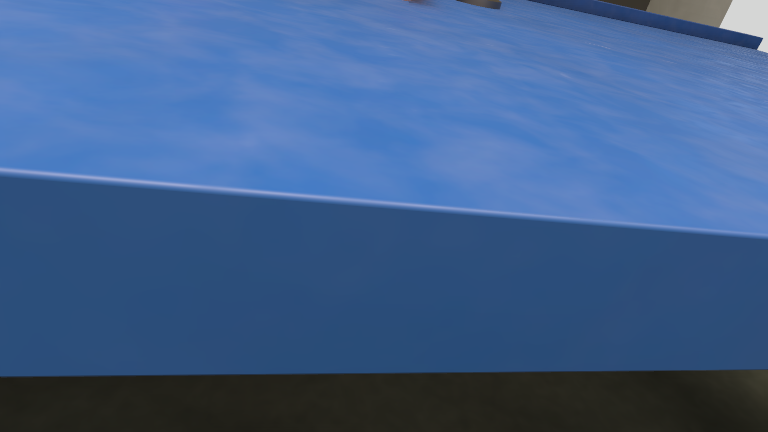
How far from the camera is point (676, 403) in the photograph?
1.33 m

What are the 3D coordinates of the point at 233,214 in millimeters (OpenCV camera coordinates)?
(-40, 0, 132)

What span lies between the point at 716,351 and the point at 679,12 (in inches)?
349.09

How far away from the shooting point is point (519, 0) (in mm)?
1367

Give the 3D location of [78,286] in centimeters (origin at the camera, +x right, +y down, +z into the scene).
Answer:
(-8.3, 1.9, 13.4)

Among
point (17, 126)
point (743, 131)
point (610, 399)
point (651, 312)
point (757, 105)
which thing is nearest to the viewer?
point (17, 126)

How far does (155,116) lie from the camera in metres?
0.16

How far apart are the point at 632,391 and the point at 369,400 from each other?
739mm

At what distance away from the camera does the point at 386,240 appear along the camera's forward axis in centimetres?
14.6

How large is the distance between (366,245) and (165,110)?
8.4cm

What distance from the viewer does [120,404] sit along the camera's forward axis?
100.5 cm

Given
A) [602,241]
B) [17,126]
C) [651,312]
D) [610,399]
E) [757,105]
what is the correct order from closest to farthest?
[17,126] < [602,241] < [651,312] < [757,105] < [610,399]

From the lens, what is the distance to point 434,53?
1.197 feet

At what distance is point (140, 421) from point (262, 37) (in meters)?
0.95

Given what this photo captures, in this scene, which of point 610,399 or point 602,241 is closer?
point 602,241

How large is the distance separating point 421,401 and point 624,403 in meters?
0.56

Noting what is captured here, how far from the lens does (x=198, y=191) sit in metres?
0.13

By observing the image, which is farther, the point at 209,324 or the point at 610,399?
the point at 610,399

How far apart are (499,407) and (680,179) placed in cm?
110.5

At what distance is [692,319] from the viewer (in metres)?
0.19

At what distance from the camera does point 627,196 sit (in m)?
0.18

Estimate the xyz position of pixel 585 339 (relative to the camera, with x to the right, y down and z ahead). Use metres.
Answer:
(0.077, 0.047, 0.187)

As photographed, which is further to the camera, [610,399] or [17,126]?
[610,399]
